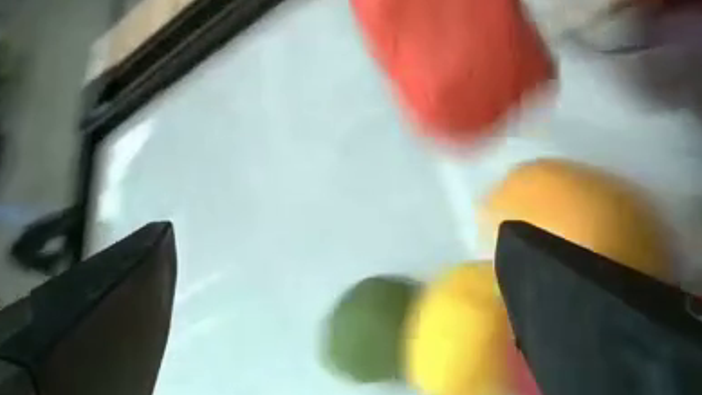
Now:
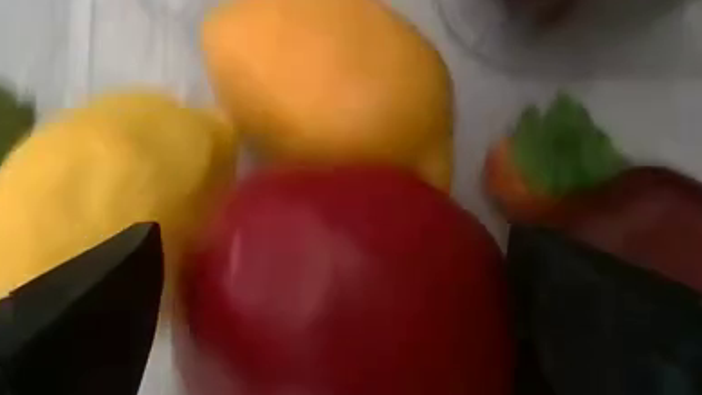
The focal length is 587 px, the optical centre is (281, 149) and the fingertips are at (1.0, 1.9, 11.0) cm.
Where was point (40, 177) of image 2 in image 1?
[448, 325]
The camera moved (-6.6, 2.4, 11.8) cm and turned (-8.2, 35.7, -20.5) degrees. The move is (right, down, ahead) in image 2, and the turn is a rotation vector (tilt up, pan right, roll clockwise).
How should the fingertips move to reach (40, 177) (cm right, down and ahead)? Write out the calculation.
Same point in image 1: (448, 325)
Lens distortion: small
With the camera's turn undone = (448, 325) rotated by (8.2, -35.7, 20.5) degrees = (17, 222)
Parallax in y = 222 - 177 = 45 px
Pixels from centre = 222 - 149 = 73 px
Depth = (focal length * move down - pixels from centre * move ahead) / parallax = (587 * 2.4 - 73 * 11.8) / 45 = (1408.8 - 861.4) / 45 = 547.4 / 45 = 12.2 cm
Right of the camera = (x - centre x) * depth / focal length = (40 - 281) * 12.2 / 587 = -5.0 cm
Down from the camera = (y - centre y) * depth / focal length = (177 - 149) * 12.2 / 587 = 0.6 cm
From the fingertips = (right, down, depth) - fingertips = (-5.0, 0.6, 12.2) - (1.0, 1.9, 11.0) = (-6.0, -1.3, 1.2) cm
Would the fingertips close on that exact spot? no
